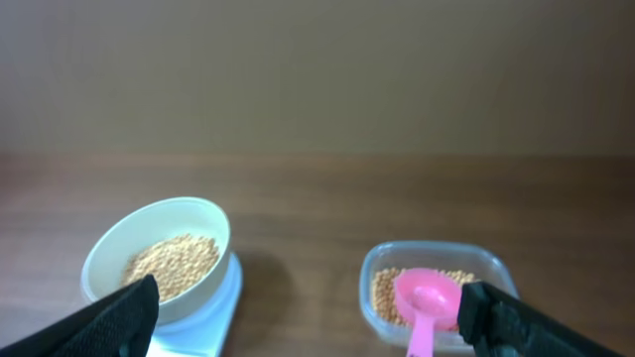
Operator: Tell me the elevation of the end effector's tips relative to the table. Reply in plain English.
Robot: The fingertips are 30.3 centimetres off the table.
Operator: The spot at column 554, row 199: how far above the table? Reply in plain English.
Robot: The spot at column 554, row 199 is 0.0 centimetres above the table.
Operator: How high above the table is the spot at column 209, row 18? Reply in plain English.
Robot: Relative to the table, the height of the spot at column 209, row 18 is 27.6 centimetres.
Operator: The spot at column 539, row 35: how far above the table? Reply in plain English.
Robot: Relative to the table, the height of the spot at column 539, row 35 is 22.5 centimetres.
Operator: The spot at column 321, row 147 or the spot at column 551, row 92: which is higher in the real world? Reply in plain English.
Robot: The one that's higher is the spot at column 551, row 92.
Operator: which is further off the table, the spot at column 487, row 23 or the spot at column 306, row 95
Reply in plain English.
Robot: The one that's higher is the spot at column 487, row 23.
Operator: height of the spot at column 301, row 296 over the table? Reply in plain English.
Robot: The spot at column 301, row 296 is 0.0 centimetres above the table.
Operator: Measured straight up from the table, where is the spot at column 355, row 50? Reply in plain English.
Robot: Relative to the table, the height of the spot at column 355, row 50 is 21.3 centimetres.
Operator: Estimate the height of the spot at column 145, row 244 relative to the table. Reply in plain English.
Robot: The spot at column 145, row 244 is 6.0 centimetres above the table.
